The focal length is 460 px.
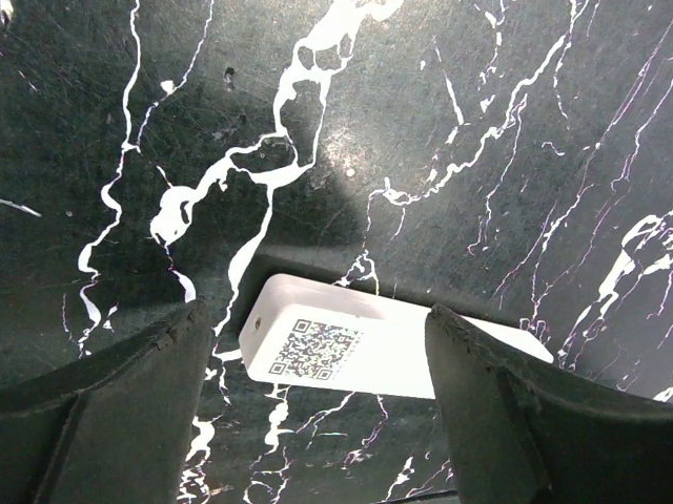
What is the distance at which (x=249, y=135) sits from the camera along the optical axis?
0.434 feet

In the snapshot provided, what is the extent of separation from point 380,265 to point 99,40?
0.381ft

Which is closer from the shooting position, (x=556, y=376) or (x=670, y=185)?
(x=556, y=376)

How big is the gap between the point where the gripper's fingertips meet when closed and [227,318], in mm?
37

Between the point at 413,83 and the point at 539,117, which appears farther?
the point at 539,117

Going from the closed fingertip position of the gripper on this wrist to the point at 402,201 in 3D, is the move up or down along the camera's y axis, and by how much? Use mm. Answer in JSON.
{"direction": "up", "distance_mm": 37}

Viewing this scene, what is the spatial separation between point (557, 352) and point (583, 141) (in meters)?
0.131

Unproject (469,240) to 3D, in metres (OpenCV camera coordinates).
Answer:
(0.054, -0.004, 0.187)

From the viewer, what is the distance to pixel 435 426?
0.257 metres

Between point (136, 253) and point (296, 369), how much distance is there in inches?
2.60

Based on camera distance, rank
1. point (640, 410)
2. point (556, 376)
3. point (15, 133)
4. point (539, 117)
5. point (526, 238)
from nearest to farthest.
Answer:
point (640, 410)
point (556, 376)
point (15, 133)
point (539, 117)
point (526, 238)

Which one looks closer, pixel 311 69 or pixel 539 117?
pixel 311 69

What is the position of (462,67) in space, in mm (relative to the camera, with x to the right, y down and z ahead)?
(40, -58, 144)

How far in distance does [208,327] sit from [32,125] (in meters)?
0.075

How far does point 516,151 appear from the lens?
0.558 ft

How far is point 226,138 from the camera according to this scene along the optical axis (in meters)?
0.130

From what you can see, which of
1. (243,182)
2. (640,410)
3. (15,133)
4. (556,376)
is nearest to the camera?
(640,410)

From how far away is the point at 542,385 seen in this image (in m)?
0.080

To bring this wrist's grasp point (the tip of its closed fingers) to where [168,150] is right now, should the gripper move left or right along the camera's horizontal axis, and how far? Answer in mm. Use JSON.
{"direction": "left", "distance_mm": 40}

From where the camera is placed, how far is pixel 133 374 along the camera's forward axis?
0.087 m

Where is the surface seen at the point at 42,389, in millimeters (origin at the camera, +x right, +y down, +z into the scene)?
(-50, 23, 74)

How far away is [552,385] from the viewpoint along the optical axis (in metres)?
0.080

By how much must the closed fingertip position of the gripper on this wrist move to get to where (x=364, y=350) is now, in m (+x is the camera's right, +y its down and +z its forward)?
(0.017, 0.017, 0.018)

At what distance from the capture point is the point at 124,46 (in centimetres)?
10.9

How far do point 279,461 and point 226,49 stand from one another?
19.0 centimetres

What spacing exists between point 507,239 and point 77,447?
0.566 ft

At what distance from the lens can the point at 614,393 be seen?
0.077 metres
